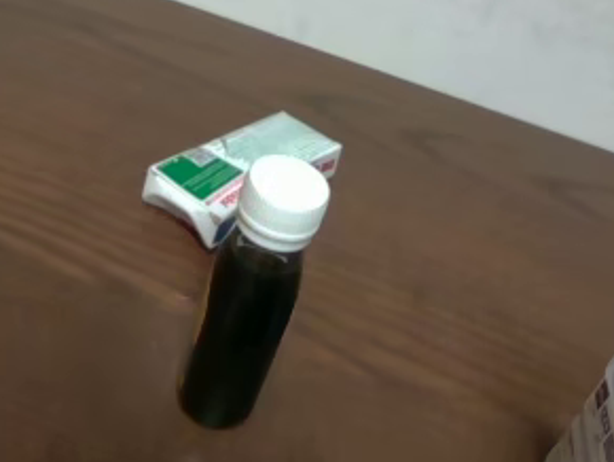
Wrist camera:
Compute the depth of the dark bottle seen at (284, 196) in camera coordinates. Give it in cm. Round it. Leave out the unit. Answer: 23
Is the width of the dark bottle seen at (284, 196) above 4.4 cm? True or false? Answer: False.
